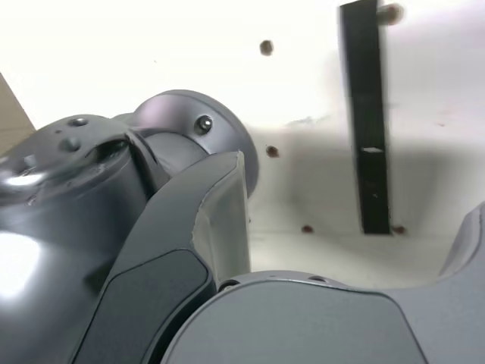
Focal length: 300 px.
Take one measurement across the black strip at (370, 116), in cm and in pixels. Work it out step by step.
Physical size ≈ 1.7 cm
Edge pixels: (352, 118), (383, 116)
Size in the image = sqrt((383 - 352)^2 + (118 - 116)^2) = 31 px
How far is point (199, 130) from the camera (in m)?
0.194
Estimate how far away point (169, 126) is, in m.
0.195
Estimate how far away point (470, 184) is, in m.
0.172
